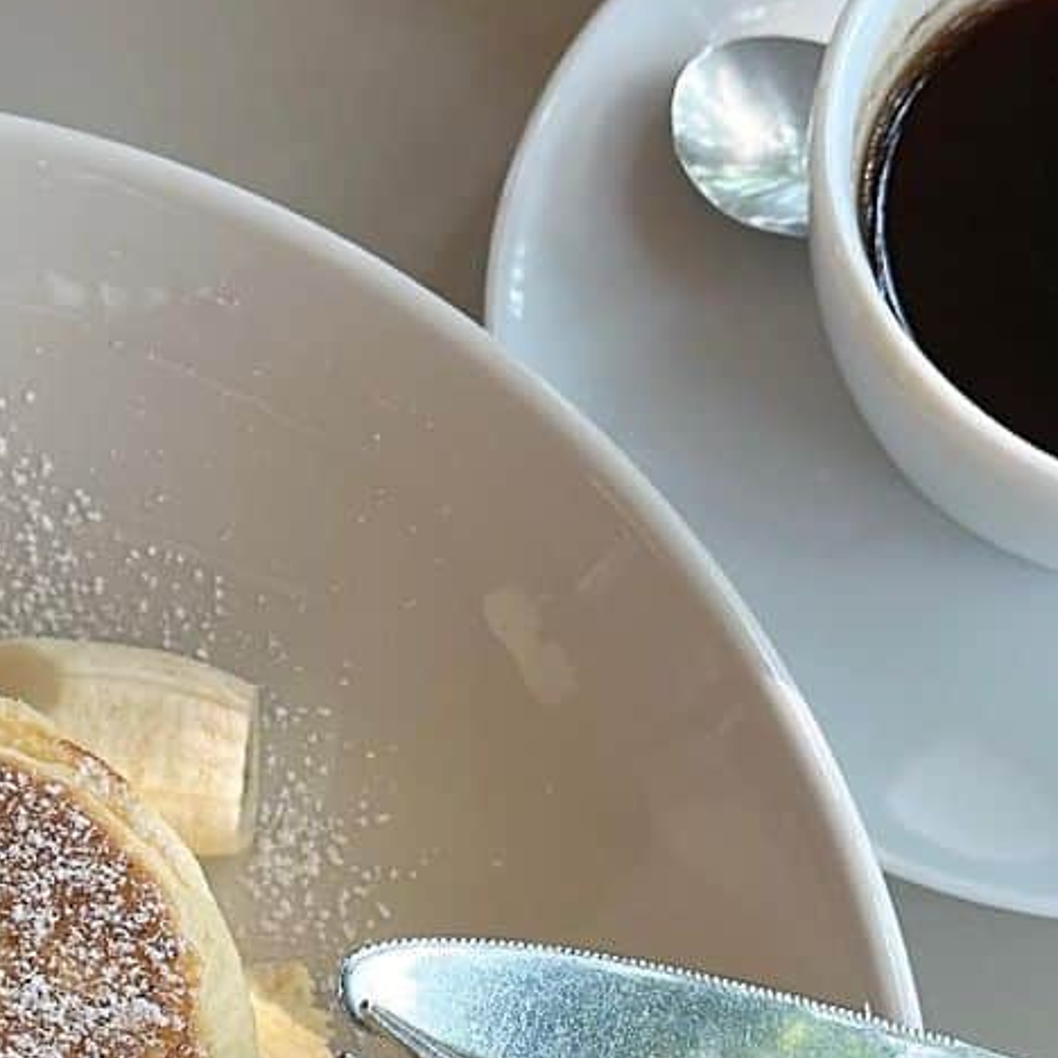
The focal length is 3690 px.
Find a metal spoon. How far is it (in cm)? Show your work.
Pixel: (749, 127)
Edges: (747, 35), (751, 224)
Span in the image = sqrt((751 - 747)^2 + (224 - 35)^2) = 189 px
Actual span ≈ 2.6 cm
Depth = focal length * actual span / span in the image = 3690 * 2.6 / 189 = 50.8 cm
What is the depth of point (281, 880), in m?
0.465
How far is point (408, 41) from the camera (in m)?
0.536
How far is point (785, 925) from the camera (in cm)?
42.6
